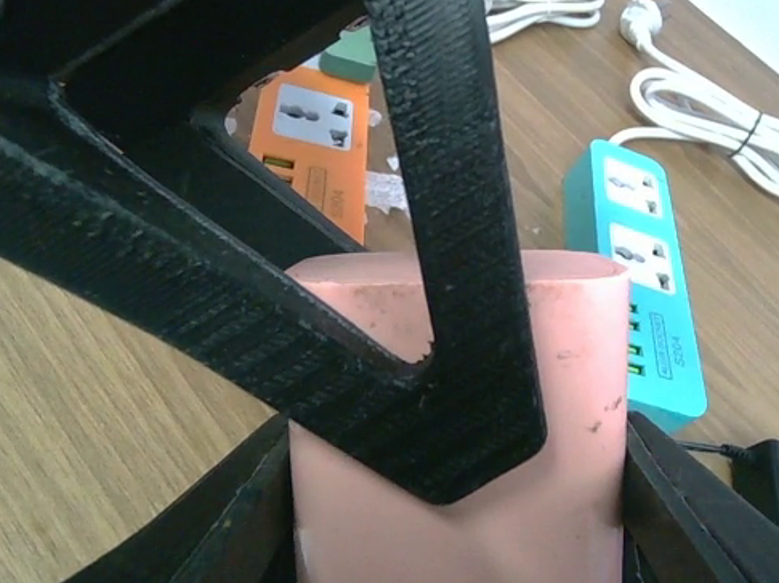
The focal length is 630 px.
<question>In a depth map from this camera where larger values mean farther, would the pink block at (529,545) have a larger value than the orange power strip at (310,136)?</question>
<answer>no</answer>
<question>Assuming identical actual sizes, which would cover more pixels: the pink block at (529,545) or the orange power strip at (310,136)?</question>
<answer>the pink block</answer>
<question>For someone behind the camera facing the same way, is the pink block at (529,545) on their right-hand side?</question>
<answer>yes</answer>
<question>If a strip of tape covers one side edge of the picture far enough to hide the orange power strip at (310,136) but not the pink block at (529,545), which edge is it on: right or left?</question>
<answer>left</answer>
<question>Suppose someone exchanges the positions of the teal power strip at (619,212) and the orange power strip at (310,136); where would the teal power strip at (619,212) sit relative to the orange power strip at (310,136) in the photo, right or left?</question>
<answer>left</answer>
